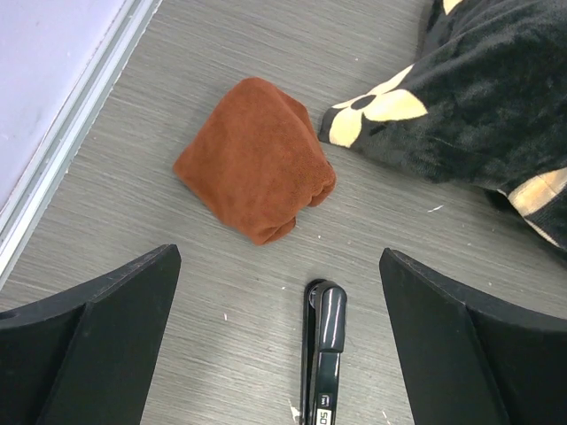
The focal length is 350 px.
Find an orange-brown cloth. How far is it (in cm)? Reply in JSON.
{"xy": [254, 163], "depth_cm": 34.7}
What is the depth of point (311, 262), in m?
0.398
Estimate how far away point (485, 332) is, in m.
0.074
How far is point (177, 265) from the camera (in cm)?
14.8
